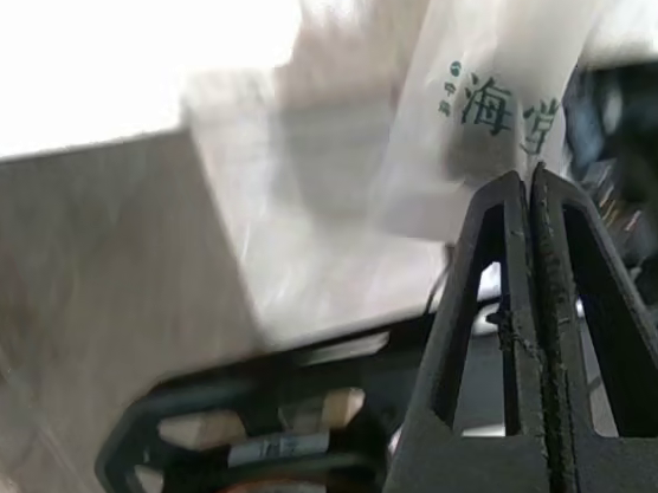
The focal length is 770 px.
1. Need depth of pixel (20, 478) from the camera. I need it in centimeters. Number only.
65.9
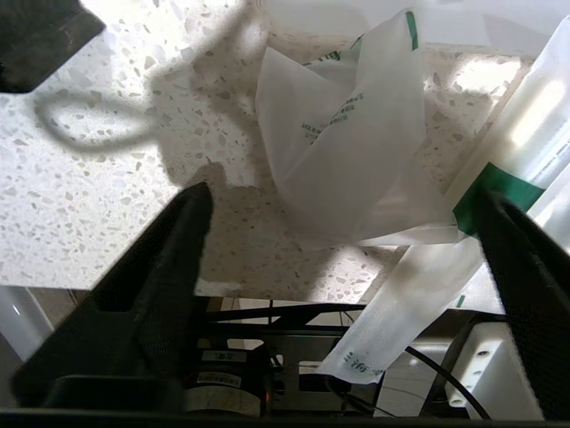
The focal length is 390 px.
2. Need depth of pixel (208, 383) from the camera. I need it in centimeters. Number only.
33.9
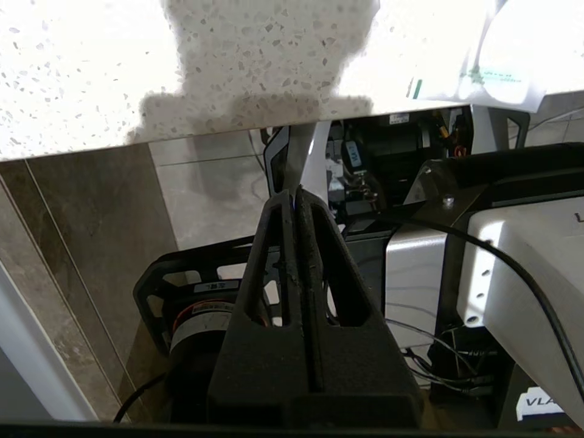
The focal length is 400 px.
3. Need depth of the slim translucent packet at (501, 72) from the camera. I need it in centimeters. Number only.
19.6
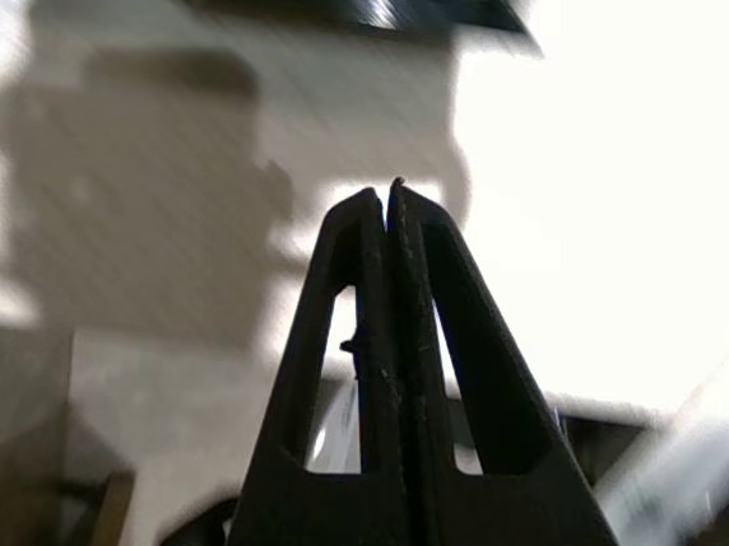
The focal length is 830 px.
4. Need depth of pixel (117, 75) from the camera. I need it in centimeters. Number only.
23.7
